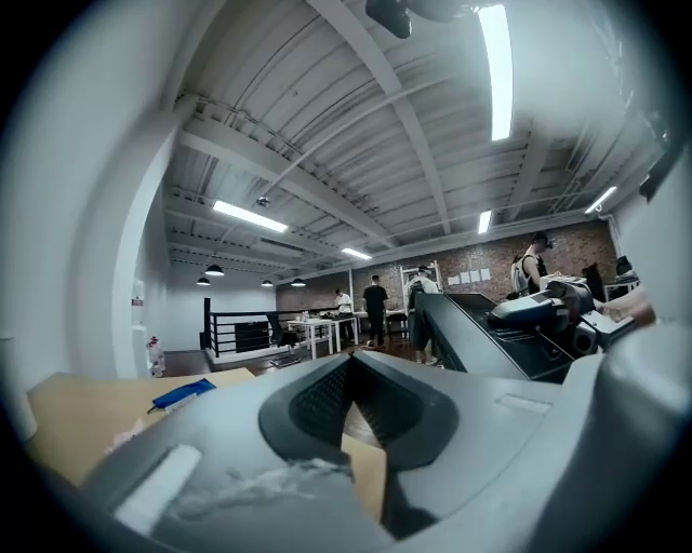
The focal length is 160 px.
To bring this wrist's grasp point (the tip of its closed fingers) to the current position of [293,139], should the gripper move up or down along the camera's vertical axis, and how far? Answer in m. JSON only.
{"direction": "up", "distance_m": 1.628}

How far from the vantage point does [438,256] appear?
14.460ft

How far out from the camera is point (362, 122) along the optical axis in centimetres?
142.0

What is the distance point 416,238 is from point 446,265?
3.968 ft

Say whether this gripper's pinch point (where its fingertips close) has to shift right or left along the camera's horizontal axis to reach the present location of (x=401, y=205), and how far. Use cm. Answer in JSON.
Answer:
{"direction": "right", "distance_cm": 110.3}

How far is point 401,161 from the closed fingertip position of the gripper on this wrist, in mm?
2611

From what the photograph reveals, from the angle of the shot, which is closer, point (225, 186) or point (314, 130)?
point (314, 130)

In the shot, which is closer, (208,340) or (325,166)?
(325,166)

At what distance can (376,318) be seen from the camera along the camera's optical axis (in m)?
3.528

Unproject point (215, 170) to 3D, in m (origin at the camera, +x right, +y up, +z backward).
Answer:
(-1.898, 1.469, -1.732)

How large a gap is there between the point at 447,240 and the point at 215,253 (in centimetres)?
655.7

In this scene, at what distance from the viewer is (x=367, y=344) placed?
3.924 m

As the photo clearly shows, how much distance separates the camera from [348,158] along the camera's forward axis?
1941mm

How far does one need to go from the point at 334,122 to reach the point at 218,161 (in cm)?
161.5

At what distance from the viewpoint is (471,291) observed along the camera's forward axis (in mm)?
3727

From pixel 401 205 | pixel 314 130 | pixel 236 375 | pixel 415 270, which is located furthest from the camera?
pixel 415 270

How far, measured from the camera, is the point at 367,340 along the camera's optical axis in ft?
14.092

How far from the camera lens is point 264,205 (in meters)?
1.969

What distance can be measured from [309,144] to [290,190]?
0.659m

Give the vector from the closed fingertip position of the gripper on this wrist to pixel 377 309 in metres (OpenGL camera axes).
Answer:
(0.650, -0.774, -3.423)

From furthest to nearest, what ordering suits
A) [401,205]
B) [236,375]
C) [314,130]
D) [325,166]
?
1. [401,205]
2. [325,166]
3. [314,130]
4. [236,375]

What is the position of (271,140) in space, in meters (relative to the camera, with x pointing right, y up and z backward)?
(-0.904, 1.563, -1.528)

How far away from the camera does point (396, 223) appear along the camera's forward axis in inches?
155.12

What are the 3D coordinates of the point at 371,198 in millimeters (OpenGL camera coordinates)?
(437, 1395, -2903)

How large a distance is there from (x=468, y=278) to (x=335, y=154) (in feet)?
14.041

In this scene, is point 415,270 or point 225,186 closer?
point 225,186

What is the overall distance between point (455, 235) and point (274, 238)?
15.062ft
